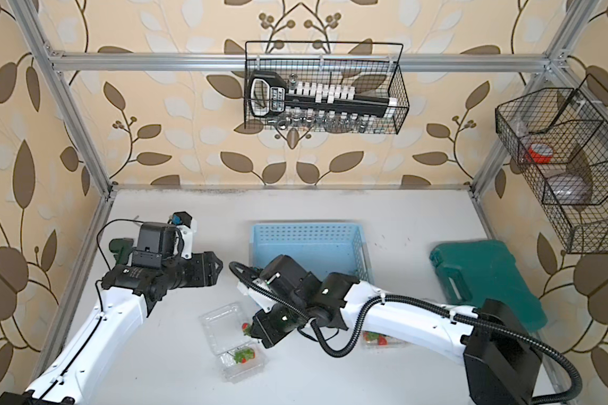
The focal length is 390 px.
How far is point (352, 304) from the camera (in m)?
0.575
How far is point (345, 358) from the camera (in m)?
0.551
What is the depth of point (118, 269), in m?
0.598
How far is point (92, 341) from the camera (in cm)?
48.6
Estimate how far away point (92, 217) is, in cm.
123.2
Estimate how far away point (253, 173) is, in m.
1.245
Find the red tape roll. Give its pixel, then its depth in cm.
(538, 153), 82.9 cm
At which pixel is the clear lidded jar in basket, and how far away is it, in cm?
(557, 187), 73.5 cm
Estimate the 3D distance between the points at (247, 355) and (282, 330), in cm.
19.0
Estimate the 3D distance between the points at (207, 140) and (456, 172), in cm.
78.2
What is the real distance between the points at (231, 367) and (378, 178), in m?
0.740
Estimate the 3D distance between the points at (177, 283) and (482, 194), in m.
1.044
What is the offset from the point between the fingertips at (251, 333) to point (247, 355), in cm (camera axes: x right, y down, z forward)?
-1.2, 6.6, 5.5
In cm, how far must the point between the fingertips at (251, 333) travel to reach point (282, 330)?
11.4
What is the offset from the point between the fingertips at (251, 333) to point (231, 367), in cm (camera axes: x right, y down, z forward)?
-4.8, 9.3, 6.1
